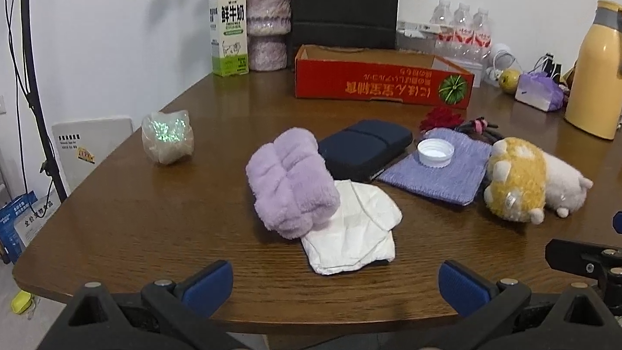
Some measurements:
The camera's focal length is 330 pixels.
The true width of the fluffy lilac towel at (290, 182) is 52 mm.
The range from the camera to the navy case at (355, 153) is 313 mm.
